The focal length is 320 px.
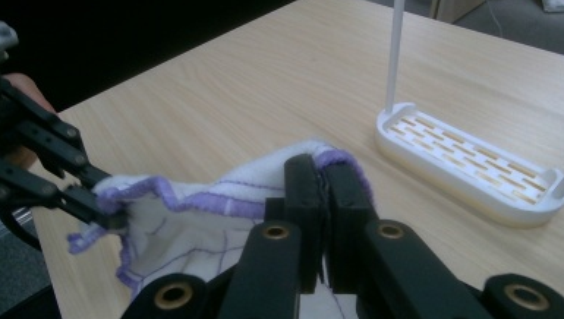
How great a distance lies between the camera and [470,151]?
299 millimetres

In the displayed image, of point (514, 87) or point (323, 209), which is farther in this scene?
point (514, 87)

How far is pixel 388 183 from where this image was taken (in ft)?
0.987

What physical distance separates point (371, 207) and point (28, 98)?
23.3 centimetres

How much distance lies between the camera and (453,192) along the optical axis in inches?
10.93

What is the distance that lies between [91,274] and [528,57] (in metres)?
0.551

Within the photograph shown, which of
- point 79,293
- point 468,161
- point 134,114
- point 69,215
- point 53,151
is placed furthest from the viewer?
point 134,114

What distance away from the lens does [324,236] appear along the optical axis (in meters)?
0.087

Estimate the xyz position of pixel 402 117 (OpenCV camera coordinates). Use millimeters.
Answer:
(129, -45, 339)

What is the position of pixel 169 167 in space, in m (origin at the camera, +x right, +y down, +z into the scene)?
(-0.125, 0.009, 0.351)

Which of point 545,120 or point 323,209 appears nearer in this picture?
point 323,209

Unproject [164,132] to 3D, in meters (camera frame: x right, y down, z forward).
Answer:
(-0.145, -0.034, 0.393)

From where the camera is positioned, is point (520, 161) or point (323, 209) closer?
point (323, 209)

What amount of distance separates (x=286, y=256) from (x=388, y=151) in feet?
0.898

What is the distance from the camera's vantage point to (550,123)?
326mm

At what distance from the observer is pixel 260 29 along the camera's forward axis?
54.8cm

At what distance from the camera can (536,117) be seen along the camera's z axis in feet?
1.094

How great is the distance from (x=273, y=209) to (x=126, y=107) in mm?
419

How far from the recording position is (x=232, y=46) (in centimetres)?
52.0

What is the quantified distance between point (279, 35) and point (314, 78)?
140 millimetres

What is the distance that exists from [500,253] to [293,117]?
242mm

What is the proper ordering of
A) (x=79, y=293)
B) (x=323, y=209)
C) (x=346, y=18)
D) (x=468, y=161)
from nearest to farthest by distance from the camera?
(x=323, y=209) < (x=79, y=293) < (x=468, y=161) < (x=346, y=18)

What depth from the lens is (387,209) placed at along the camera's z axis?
0.924ft
